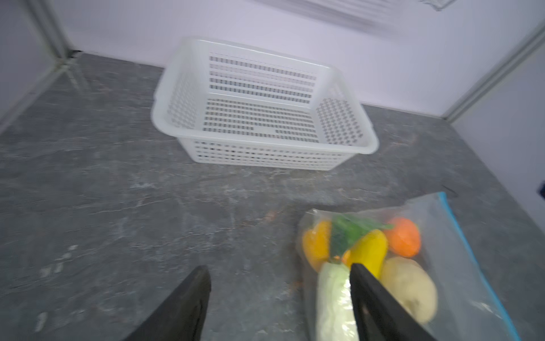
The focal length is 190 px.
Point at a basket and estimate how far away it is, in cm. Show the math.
Position in the image: (265, 156)
Endpoints: (154, 94), (371, 122)
Apparent size = sqrt((371 - 154)^2 + (122 - 94)^2) = 219 px
Real size ≈ 35.6 cm
Depth = focal length * real size / apparent size = 190 * 35.6 / 219 = 30.9 cm
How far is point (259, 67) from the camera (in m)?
0.434
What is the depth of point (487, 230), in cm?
42.6
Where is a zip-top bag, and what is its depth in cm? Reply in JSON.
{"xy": [460, 280], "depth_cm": 33.8}
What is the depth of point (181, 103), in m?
0.319
